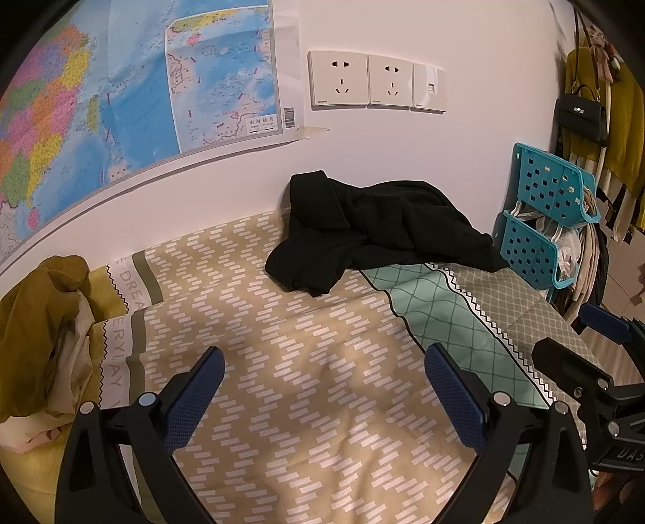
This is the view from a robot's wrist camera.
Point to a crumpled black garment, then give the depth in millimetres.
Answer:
(375,229), 278mm
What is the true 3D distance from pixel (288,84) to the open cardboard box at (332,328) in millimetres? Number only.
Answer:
not visible
